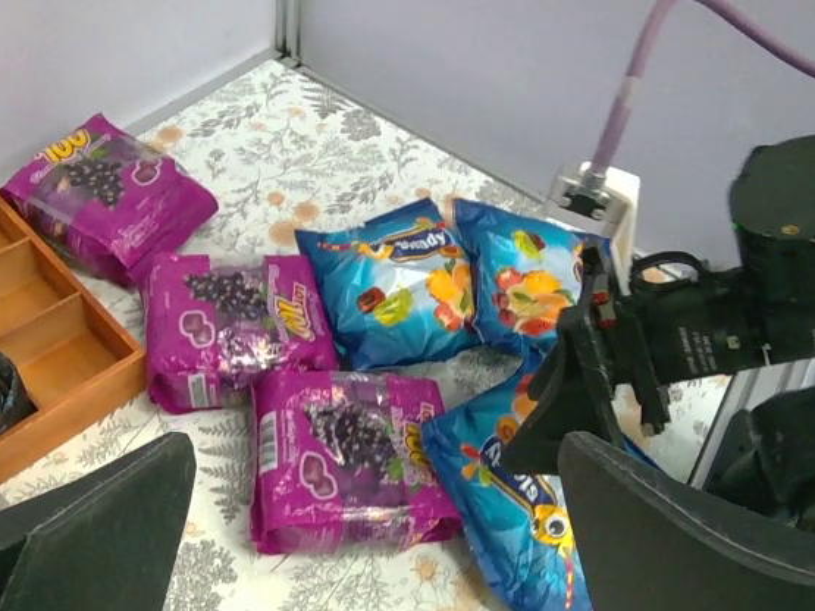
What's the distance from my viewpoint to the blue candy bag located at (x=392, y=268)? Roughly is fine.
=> 60 cm
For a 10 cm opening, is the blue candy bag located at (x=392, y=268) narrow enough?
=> no
